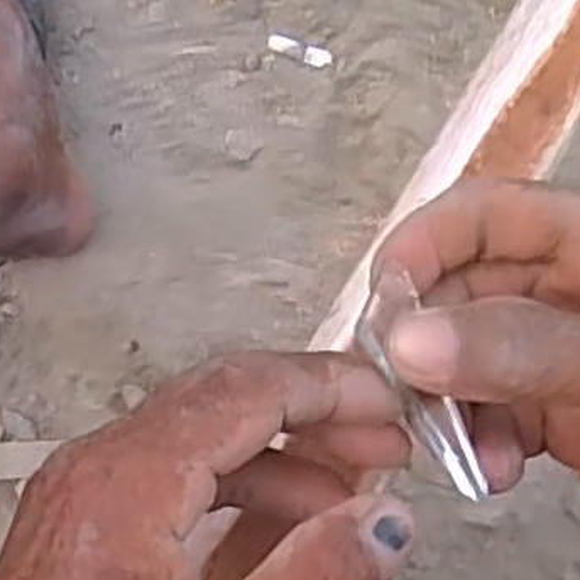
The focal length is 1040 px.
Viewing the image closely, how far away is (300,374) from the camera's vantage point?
0.820 ft

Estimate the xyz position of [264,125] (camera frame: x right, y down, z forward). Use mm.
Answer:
(-17, -105, 672)

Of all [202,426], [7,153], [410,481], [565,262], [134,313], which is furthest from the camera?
[134,313]

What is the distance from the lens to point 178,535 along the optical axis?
0.23 meters

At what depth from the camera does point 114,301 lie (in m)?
0.68

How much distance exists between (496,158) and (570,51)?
0.05 m

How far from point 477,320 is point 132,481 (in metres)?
0.09

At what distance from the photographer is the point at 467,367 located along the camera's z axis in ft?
0.83

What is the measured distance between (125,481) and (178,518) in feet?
0.05

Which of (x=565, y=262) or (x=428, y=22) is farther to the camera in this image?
(x=428, y=22)

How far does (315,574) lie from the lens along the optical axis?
231mm

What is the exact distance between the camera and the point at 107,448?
231 mm

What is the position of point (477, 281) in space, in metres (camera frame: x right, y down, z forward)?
(0.053, -0.002, 0.300)

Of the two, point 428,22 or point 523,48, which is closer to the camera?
point 523,48

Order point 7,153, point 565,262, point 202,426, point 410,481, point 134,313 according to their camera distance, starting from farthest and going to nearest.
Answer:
1. point 134,313
2. point 410,481
3. point 7,153
4. point 565,262
5. point 202,426

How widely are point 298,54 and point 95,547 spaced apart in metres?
0.49

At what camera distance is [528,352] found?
9.85 inches

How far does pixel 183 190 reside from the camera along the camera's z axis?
0.67m

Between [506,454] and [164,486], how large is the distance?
0.339 ft

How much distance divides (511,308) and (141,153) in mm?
449

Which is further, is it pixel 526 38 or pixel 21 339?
pixel 21 339

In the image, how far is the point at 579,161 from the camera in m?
0.64

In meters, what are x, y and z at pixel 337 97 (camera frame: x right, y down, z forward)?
(0.030, -0.123, 0.673)
